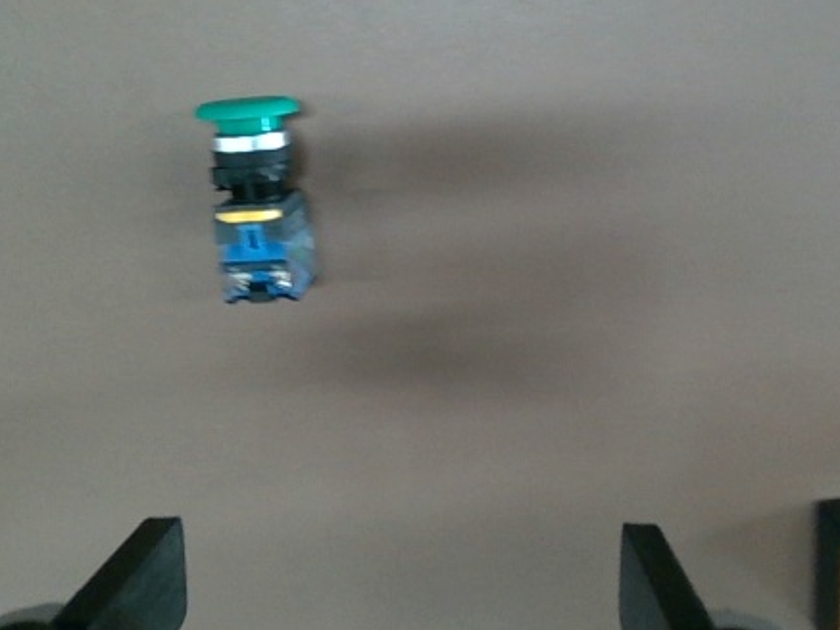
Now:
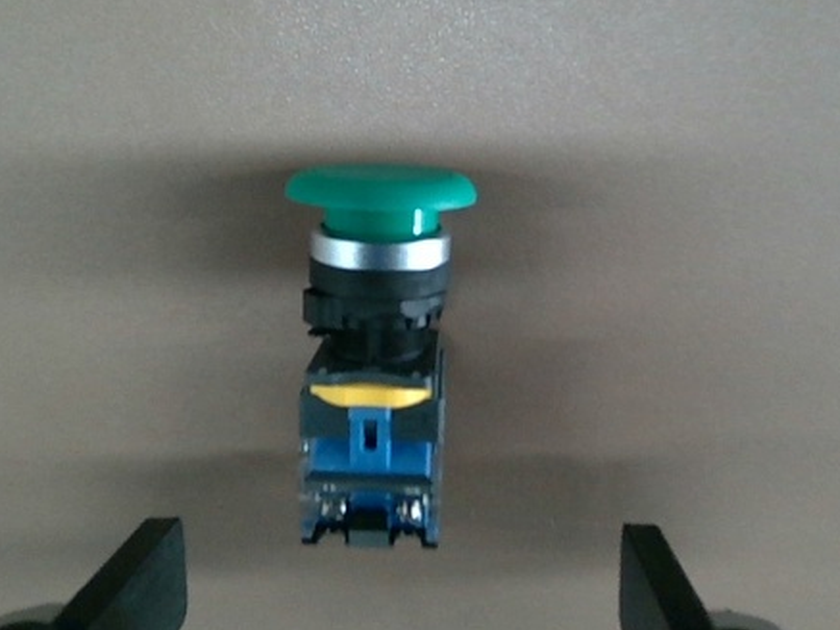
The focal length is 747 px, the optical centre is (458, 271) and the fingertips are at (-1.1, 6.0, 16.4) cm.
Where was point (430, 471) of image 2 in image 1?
[288, 257]
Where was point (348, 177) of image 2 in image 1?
[225, 103]
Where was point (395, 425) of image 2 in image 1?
[264, 233]
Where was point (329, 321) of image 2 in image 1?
[224, 182]
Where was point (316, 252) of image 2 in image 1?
[213, 146]
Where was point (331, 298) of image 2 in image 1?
[223, 169]
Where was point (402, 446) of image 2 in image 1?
[270, 244]
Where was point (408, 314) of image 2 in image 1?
[263, 173]
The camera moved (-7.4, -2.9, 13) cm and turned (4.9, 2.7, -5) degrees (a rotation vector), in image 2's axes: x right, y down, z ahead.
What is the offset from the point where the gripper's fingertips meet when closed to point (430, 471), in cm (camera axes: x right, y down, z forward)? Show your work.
Same point in image 1: (288, 257)
Lens distortion: small
With the camera's turn undone = (288, 257) rotated by (-4.9, -2.7, 5) degrees = (249, 305)
Shift in x = 249 − 430 = -181 px
Pixels from centre = 249 − 458 = -209 px
Depth = (focal length × move right − pixels from centre × move ahead) / shift = (747 × (-7.4) − (-209) × 13) / (-181) = (-5527.8 − (-2717)) / (-181) = -2810.8 / (-181) = 15.5 cm
Right of the camera = (x − centre x) × depth / focal length = (430 − 458) × 15.5 / 747 = -0.6 cm
Down from the camera = (y − centre y) × depth / focal length = (471 − 271) × 15.5 / 747 = 4.1 cm
Offset = (right, down, depth) − fingertips = (-0.6, 4.1, 15.5) − (-1.1, 6.0, 16.4) = (0.5, -1.9, -0.9) cm
Between the fingers? no
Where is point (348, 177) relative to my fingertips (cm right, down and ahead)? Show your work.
Same point in image 1: (225, 103)
Lens distortion: small
With the camera's turn undone = (225, 103) rotated by (-4.9, -2.7, 5) degrees = (203, 146)
Shift in x = 203 − 348 = -145 px
Pixels from centre = 203 − 458 = -255 px
Depth = (focal length × move right − pixels from centre × move ahead) / shift = (747 × (-7.4) − (-255) × 13) / (-145) = (-5527.8 − (-3315)) / (-145) = -2212.8 / (-145) = 15.3 cm
Right of the camera = (x − centre x) × depth / focal length = (348 − 458) × 15.3 / 747 = -2.3 cm
Down from the camera = (y − centre y) × depth / focal length = (177 − 271) × 15.3 / 747 = -1.9 cm
Offset = (right, down, depth) − fingertips = (-2.3, -1.9, 15.3) − (-1.1, 6.0, 16.4) = (-1.2, -7.9, -1.1) cm
Between the fingers? no
